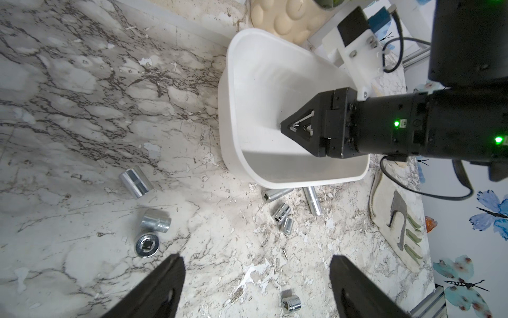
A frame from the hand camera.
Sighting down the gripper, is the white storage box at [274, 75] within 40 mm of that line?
no

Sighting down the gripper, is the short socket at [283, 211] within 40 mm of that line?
no

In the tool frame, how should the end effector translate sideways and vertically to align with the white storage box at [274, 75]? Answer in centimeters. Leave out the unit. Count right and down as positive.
2.7, -7.6

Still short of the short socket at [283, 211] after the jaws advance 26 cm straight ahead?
no

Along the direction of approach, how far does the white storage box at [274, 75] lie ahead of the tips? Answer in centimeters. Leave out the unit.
22.9

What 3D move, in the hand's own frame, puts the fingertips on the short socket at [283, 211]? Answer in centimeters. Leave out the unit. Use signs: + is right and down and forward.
3.8, 8.1, 13.0

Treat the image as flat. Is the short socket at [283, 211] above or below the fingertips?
above

